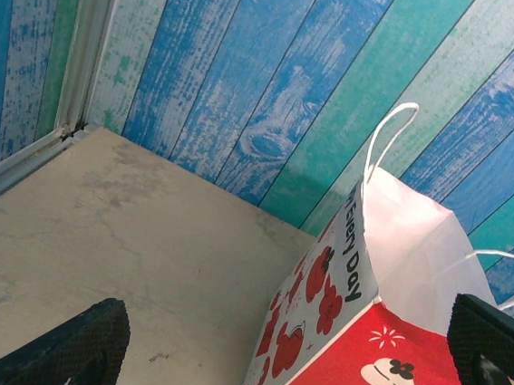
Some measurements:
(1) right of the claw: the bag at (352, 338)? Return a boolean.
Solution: True
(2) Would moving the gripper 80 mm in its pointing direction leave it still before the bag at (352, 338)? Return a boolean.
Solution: True
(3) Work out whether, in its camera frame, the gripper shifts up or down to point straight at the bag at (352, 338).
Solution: Down
